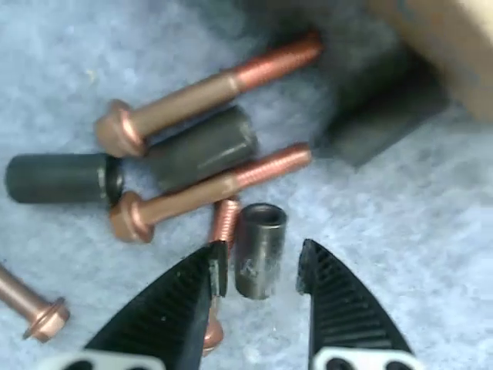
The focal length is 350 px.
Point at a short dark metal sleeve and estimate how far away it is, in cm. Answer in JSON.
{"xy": [263, 221], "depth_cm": 12.5}
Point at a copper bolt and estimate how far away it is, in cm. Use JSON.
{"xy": [124, 129], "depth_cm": 10.8}
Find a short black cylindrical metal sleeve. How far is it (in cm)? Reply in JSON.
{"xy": [219, 142], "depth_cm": 11.0}
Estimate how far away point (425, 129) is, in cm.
12.2
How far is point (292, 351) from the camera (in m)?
0.167
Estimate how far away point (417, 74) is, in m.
0.105
